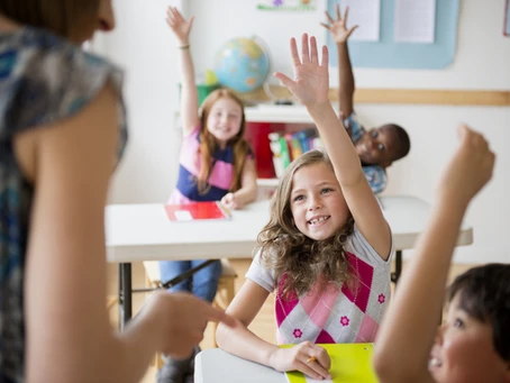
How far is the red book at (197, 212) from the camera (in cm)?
251.9
